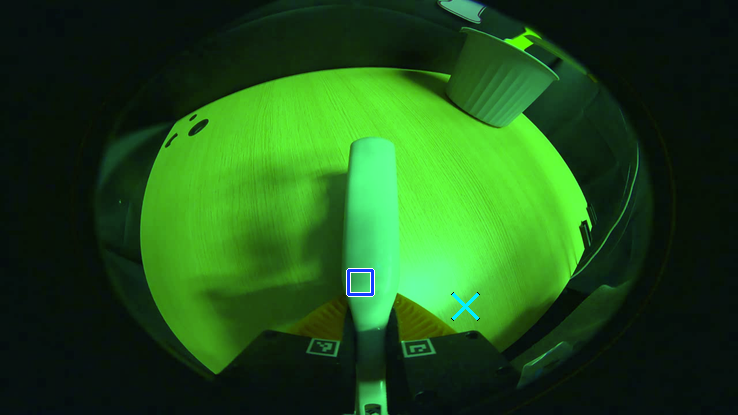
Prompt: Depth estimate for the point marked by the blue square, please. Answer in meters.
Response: 0.094 m.

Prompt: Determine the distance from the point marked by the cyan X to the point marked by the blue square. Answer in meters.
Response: 0.136 m.

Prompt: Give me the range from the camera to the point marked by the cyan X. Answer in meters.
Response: 0.148 m.

